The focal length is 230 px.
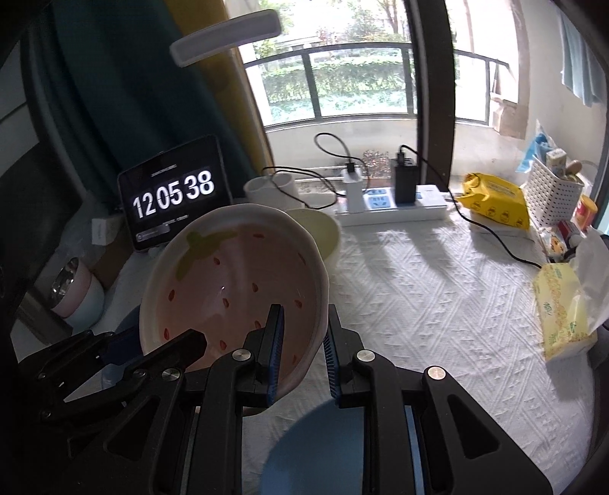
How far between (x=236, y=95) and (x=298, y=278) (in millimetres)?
339

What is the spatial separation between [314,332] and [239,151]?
1.272 ft

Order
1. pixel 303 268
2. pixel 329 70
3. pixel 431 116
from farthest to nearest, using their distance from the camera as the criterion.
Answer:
pixel 329 70
pixel 431 116
pixel 303 268

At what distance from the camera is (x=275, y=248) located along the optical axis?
0.148m

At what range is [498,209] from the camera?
0.868 feet

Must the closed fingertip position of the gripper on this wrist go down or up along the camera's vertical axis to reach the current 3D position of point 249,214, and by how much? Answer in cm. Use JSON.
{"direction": "up", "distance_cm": 5.8}

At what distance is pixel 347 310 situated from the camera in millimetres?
271

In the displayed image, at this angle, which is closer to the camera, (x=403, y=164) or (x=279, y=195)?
(x=403, y=164)

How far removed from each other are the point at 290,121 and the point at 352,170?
5.347 feet

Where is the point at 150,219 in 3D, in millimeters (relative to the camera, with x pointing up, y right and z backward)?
(61, -310, -408)

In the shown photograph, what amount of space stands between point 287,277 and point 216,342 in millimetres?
73

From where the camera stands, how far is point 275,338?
9.3 centimetres

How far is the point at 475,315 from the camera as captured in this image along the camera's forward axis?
0.218m

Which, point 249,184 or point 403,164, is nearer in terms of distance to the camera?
point 403,164

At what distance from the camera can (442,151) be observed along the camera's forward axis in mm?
402

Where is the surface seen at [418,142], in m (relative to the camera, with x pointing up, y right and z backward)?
(0.246, 0.271, -0.452)

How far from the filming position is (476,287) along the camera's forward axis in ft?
0.795

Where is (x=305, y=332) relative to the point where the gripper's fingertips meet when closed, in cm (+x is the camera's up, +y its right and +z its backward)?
(-1.4, 0.2, -0.7)

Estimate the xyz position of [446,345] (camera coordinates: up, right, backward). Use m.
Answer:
(-0.106, 0.160, -0.207)

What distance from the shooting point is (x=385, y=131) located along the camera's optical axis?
5.027 ft

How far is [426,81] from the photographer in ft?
1.031

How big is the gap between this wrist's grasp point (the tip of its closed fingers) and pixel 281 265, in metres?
0.037

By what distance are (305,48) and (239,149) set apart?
60.78 inches

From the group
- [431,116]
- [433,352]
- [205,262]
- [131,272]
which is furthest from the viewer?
[131,272]

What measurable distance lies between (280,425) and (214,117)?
1.479 feet

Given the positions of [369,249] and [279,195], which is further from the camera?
[279,195]

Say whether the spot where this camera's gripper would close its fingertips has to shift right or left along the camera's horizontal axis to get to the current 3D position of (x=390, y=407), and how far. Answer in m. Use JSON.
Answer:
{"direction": "right", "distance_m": 0.025}
